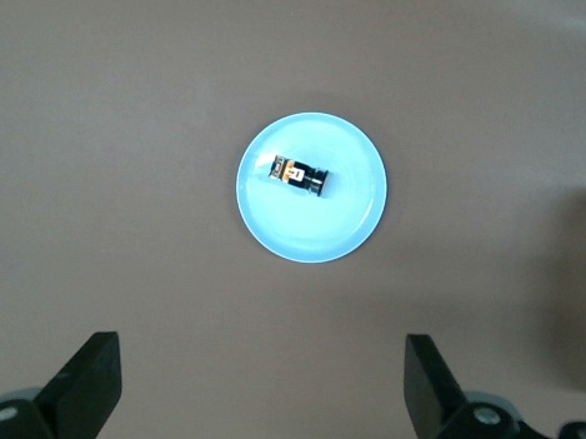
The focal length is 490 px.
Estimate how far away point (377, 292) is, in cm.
61.4
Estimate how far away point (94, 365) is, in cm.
13.1
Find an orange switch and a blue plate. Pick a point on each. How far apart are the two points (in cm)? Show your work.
Orange switch: at (300, 174), depth ~ 58.2 cm
Blue plate: at (345, 229), depth ~ 60.8 cm
Difference in the image plane ~ 8.9 cm
Depth difference = 60.8 - 58.2 = 2.6 cm
Distance = sqrt(difference in the image plane**2 + depth difference**2) = sqrt(8.9**2 + 2.6**2) = 9.3 cm
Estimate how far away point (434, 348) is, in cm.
13.7
